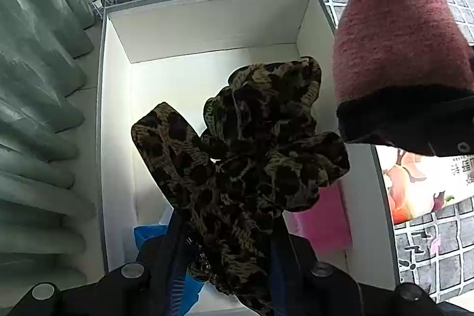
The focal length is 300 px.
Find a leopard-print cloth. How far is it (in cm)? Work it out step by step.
Pixel: (247, 146)
Opposite edges: (183, 227), (348, 160)
Span in the image = √((348 − 183)² + (227 − 160)²) = 178 px
Actual span ≈ 6.2 cm
Distance from the camera = focal length × actual span / span in the image = 300 × 6.2 / 178 = 10.4 cm
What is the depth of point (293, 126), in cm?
9.5
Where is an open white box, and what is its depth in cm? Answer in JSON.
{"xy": [213, 33], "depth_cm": 31.0}
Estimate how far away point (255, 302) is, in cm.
9.5
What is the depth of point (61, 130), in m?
0.87
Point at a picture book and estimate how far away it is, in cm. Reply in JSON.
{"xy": [434, 180], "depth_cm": 22.5}
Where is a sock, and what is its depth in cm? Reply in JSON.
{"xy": [399, 53], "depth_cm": 8.8}
